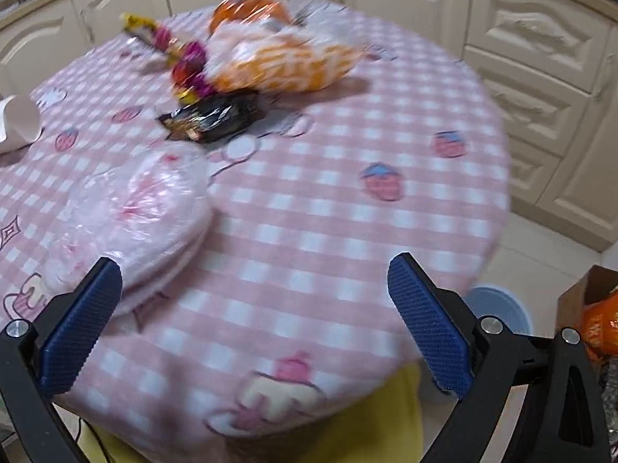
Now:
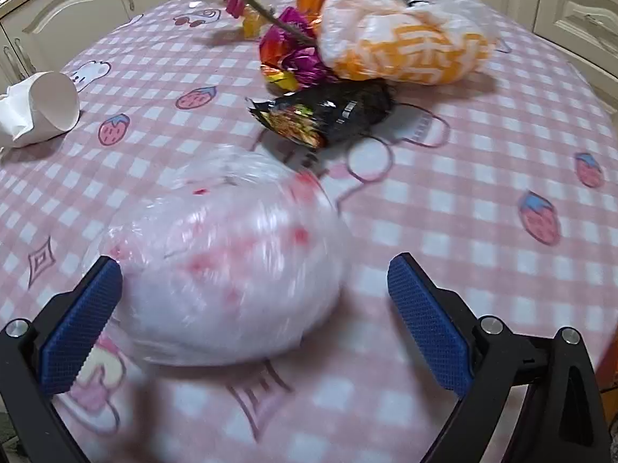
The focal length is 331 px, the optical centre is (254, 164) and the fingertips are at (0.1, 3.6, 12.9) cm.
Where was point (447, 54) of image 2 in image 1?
[310, 65]
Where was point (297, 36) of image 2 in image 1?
[197, 62]
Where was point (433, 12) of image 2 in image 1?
[299, 33]
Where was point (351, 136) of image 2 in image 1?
[230, 133]
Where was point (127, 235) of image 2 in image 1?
[70, 209]
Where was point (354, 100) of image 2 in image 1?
[230, 106]
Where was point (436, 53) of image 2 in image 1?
[299, 65]
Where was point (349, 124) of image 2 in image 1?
[226, 123]
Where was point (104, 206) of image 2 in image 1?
[57, 192]
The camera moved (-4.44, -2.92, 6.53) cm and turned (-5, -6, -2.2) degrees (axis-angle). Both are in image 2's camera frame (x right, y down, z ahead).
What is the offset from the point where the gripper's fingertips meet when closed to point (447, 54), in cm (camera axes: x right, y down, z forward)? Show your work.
Same point in image 1: (310, 65)
Lens distortion: too large to triangulate
Depth ~ 16.6 cm
Right of the camera ~ 11.6 cm
Down from the camera ~ -6.6 cm
Offset = (right, down, depth) - fingertips = (11.6, -6.6, 16.6) - (0.1, 3.6, 12.9) = (11.5, -10.2, 3.7) cm
Between the fingers? no
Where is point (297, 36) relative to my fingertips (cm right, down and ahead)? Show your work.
Same point in image 1: (197, 62)
Lens distortion: too large to triangulate
Depth ~ 19.7 cm
Right of the camera ~ 2.7 cm
Down from the camera ~ -8.1 cm
Offset = (right, down, depth) - fingertips = (2.7, -8.1, 19.7) - (0.1, 3.6, 12.9) = (2.6, -11.7, 6.8) cm
Between the fingers? no
